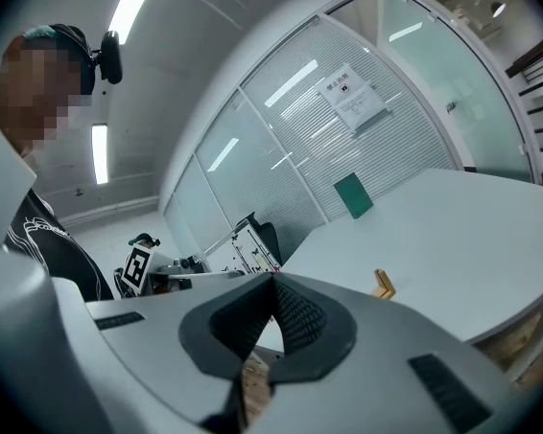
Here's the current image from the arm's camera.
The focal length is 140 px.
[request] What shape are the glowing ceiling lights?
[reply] The ceiling lights are long, straight bars.
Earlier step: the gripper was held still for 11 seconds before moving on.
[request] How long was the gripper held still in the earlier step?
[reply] 11 seconds
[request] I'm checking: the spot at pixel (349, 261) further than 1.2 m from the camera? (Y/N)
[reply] N.
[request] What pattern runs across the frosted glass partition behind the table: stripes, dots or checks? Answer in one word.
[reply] Stripes
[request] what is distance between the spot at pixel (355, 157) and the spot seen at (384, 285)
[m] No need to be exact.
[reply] It comes to 1.0 m.
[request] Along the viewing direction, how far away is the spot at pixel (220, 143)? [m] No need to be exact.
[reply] Somewhere near 1.6 m.
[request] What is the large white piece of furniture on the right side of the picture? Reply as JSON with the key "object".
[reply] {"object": "table"}
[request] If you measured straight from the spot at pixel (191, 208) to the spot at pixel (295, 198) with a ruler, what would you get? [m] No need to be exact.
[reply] approx 1.9 m
